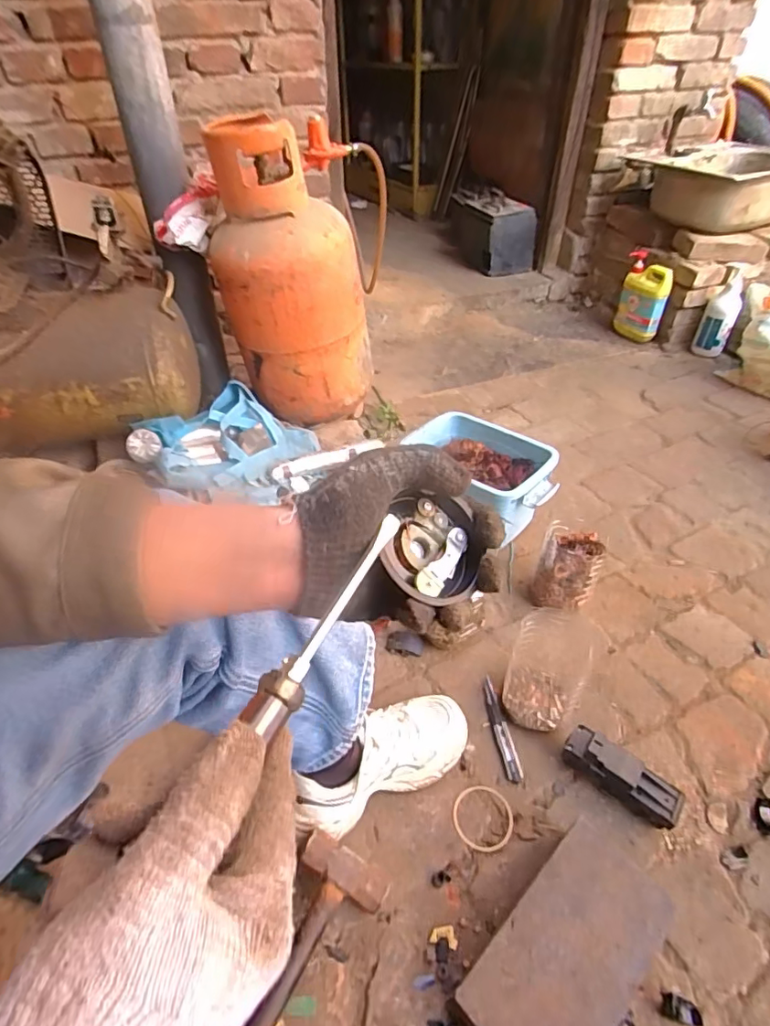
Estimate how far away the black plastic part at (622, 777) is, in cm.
64.9
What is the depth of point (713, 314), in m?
1.463
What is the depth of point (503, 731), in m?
0.710
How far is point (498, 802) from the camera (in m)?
0.635
